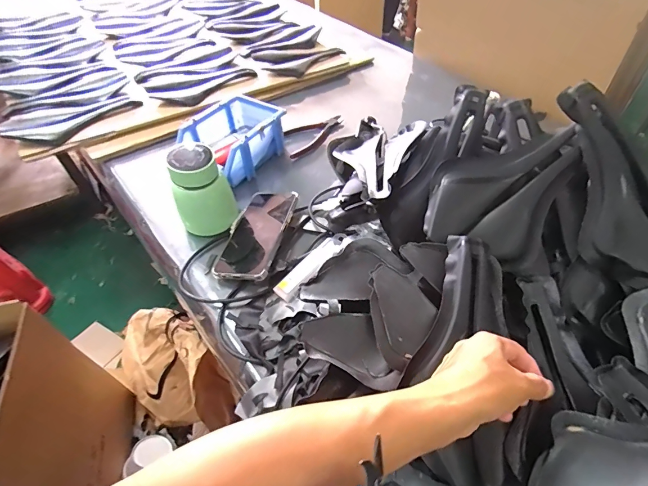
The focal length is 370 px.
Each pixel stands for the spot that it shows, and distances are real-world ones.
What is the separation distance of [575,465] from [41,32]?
4.802 ft

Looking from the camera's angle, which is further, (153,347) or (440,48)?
(153,347)

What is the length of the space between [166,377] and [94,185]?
1242 mm

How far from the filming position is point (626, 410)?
307mm

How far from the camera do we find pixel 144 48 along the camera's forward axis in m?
0.977

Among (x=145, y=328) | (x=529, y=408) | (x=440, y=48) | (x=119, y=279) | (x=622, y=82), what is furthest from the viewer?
(x=119, y=279)

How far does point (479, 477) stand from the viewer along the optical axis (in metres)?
0.312

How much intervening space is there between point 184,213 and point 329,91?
0.563 m

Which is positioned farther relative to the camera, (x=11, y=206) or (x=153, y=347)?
(x=11, y=206)

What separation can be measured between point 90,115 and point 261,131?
38.5 centimetres

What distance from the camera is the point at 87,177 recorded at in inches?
75.04

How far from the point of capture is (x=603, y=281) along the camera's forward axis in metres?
0.388

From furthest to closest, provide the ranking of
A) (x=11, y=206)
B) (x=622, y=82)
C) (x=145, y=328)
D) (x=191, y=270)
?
1. (x=11, y=206)
2. (x=145, y=328)
3. (x=622, y=82)
4. (x=191, y=270)

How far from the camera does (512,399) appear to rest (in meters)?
0.262

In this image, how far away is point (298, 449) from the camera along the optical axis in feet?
0.739

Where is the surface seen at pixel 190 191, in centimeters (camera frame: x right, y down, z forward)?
(-18.0, -7.1, 52.7)

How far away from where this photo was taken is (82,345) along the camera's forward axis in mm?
1449

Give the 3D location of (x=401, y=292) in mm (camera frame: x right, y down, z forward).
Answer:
(81, 51, 375)

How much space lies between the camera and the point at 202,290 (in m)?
0.514

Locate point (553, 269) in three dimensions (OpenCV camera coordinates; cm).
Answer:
(27.3, 3.2, 41.8)

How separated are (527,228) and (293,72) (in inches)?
26.60

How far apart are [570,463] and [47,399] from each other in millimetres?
1089
